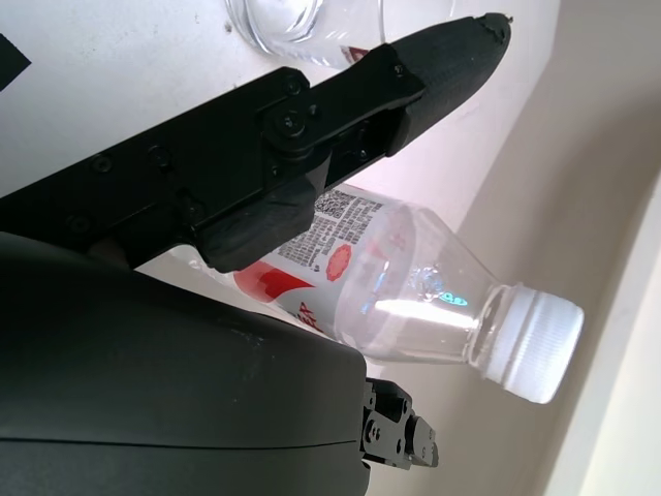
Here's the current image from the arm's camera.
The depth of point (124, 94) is 0.163 metres.
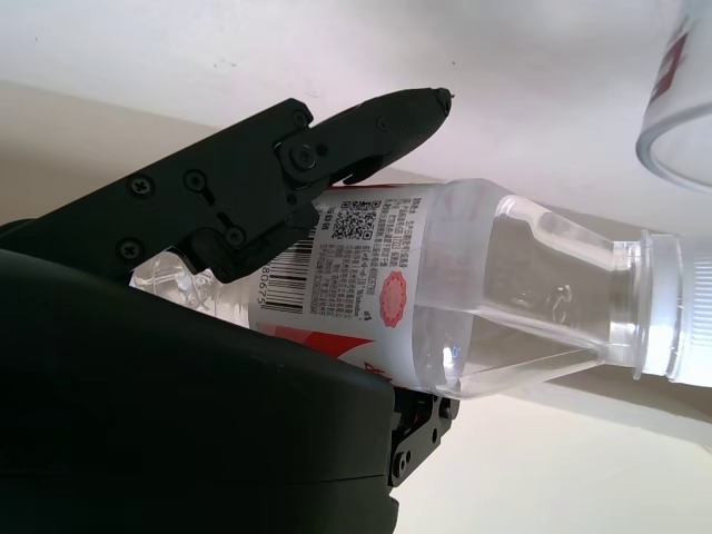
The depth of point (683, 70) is 0.075 metres.
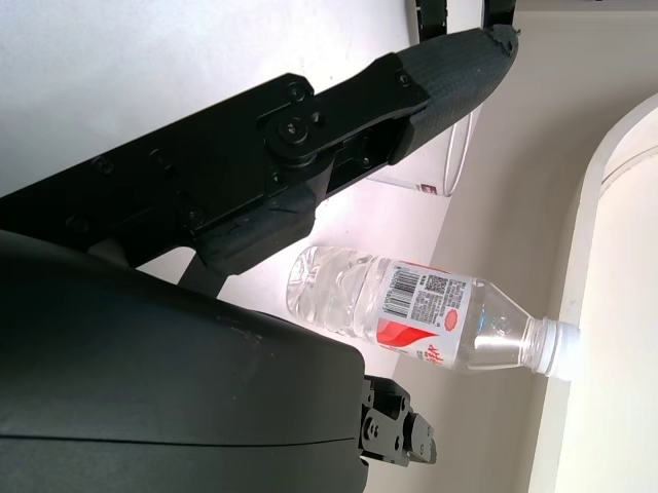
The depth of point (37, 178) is 0.114 metres.
